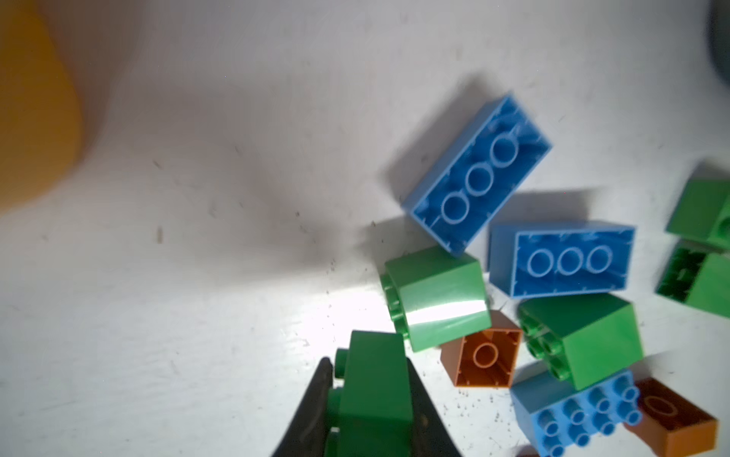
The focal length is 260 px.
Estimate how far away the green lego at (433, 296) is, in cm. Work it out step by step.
Actual size ~ 4.4 cm
Edge pixels: (388, 310), (483, 281)
Size in pixels = sqrt((483 - 388)**2 + (310 - 281)**2) = 99 px
Depth = focal length * actual size / size in pixels = 260 * 4.4 / 99 = 11.6 cm
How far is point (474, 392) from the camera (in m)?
0.162
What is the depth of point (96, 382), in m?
0.137
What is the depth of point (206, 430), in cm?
14.8
